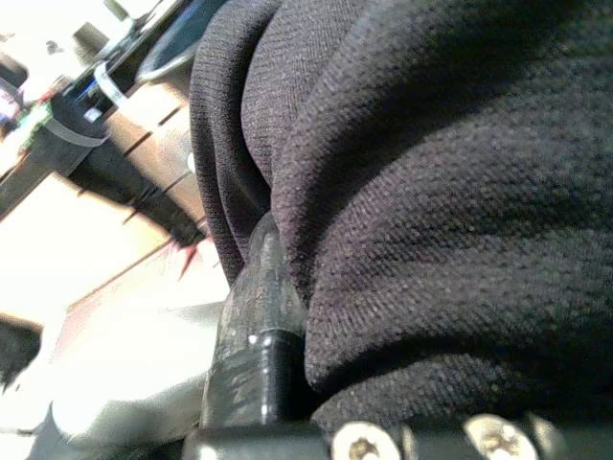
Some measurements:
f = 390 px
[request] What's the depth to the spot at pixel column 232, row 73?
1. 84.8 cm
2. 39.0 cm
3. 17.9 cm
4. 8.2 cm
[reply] 4
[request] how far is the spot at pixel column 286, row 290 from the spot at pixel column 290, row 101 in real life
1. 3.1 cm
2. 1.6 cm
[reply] 1
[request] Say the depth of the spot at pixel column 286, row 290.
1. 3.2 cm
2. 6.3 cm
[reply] 2
